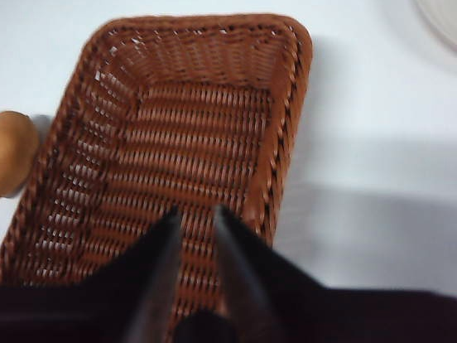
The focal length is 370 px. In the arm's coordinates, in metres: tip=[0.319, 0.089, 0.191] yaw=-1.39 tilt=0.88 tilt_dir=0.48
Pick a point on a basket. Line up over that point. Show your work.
Basket: at (192, 24)
Where the gripper would land: (277, 284)
Gap right in the picture ~ -0.038 m
Gap up in the picture ~ 0.184 m
Picture right, in the arm's axes = (cos(yaw), sin(yaw)) = (cos(-1.39), sin(-1.39)) = (0.180, -0.984)
Picture up, in the arm's axes = (-sin(yaw), cos(yaw)) = (0.984, 0.180)
Move = gap right * picture right + gap up * picture up = -0.038 * (0.180, -0.984) + 0.184 * (0.984, 0.180) = (0.174, 0.071) m
Target = tip + move = (0.319, 0.089) + (0.174, 0.071) = (0.493, 0.160) m
Length of the move = sqrt(0.174**2 + 0.071**2) = 0.188 m
Already lined up (within 0.02 m)? 0.188 >= 0.02, so no
